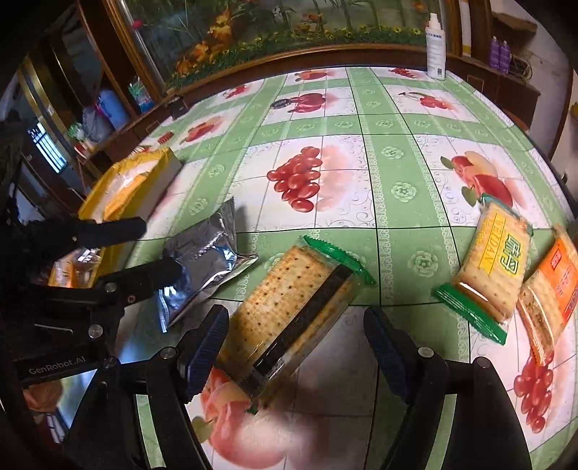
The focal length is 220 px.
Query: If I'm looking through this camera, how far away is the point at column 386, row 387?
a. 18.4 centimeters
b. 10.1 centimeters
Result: b.
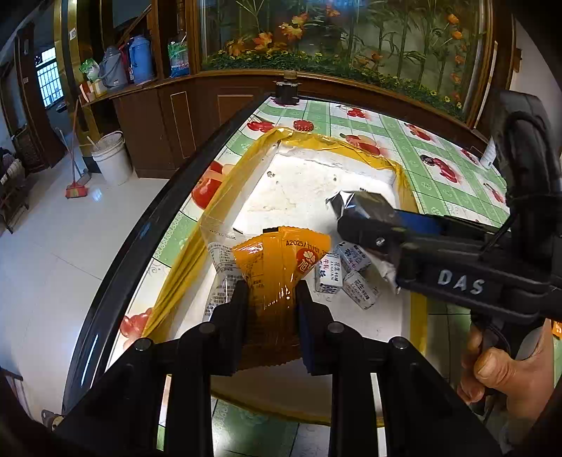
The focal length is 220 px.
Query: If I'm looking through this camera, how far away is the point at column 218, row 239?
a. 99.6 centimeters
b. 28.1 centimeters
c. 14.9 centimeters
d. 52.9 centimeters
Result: c.
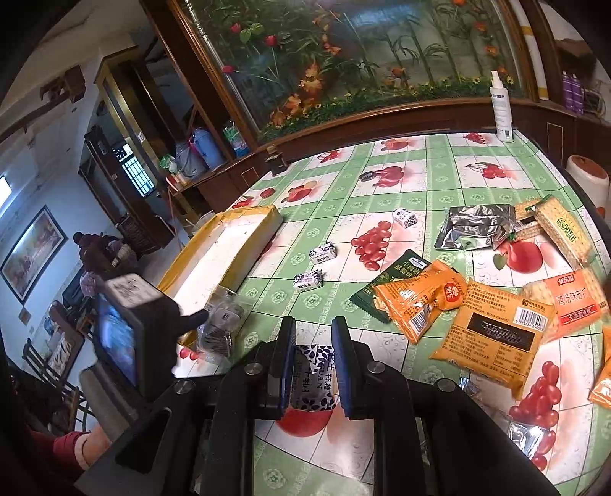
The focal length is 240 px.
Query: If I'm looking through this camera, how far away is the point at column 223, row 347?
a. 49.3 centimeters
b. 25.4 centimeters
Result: b.
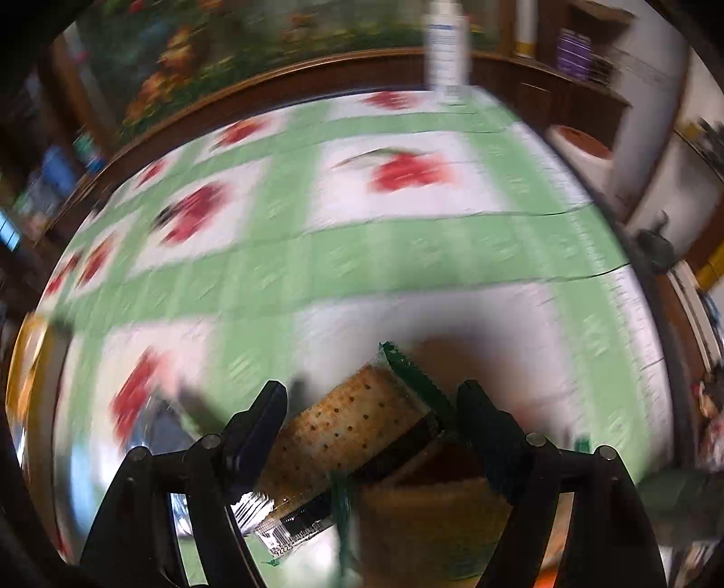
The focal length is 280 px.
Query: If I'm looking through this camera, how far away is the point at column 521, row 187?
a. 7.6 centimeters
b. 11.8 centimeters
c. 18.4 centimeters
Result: c.
